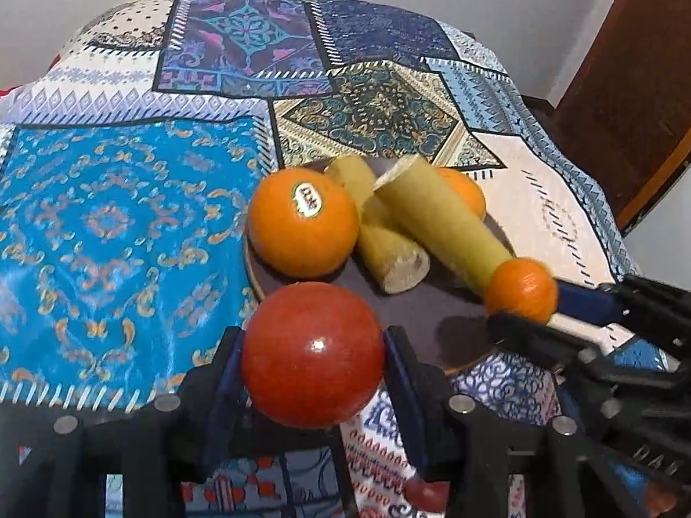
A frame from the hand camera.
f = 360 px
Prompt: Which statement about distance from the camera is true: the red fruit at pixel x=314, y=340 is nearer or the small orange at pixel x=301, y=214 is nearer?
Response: the red fruit is nearer

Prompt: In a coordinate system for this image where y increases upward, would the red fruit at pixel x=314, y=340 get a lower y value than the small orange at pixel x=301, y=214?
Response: yes

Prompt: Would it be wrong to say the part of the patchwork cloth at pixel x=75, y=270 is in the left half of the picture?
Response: no

